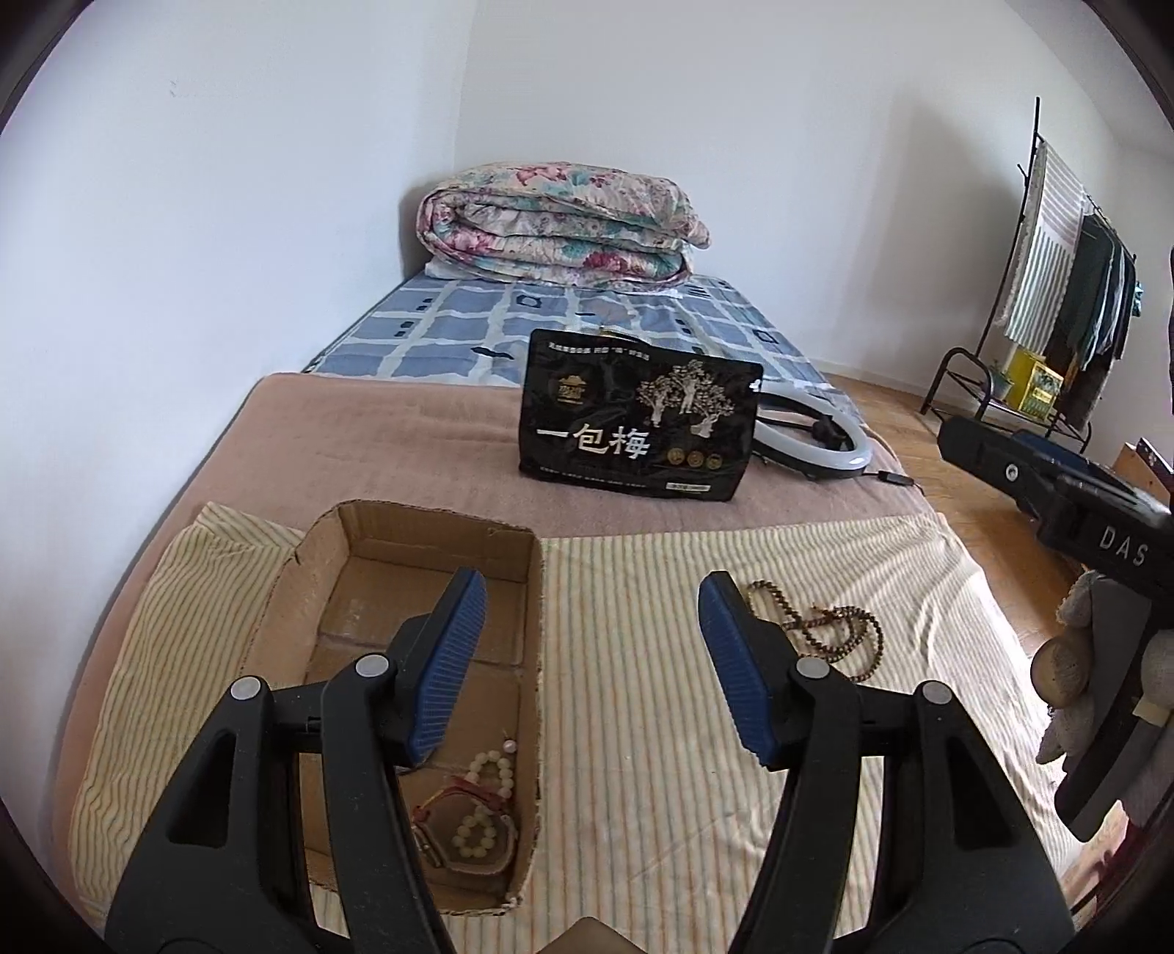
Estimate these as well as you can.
[request] Grasp planning: width of the black snack bag at pixel [625, 415] in millimeters? Return JSON.
[reply] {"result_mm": 148}
[request] How far is the black snack bag at pixel [625, 415] from me, looking through this camera in millimeters? Return JSON.
[reply] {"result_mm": 442}
[request] From this vantage point, how far off is the tan blanket at pixel [312, 442] in millimeters? Return JSON.
[reply] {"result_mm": 452}
[request] How far is the striped cloth at pixel [218, 568] from me, looking through this camera in millimeters? Return JSON.
[reply] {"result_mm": 288}
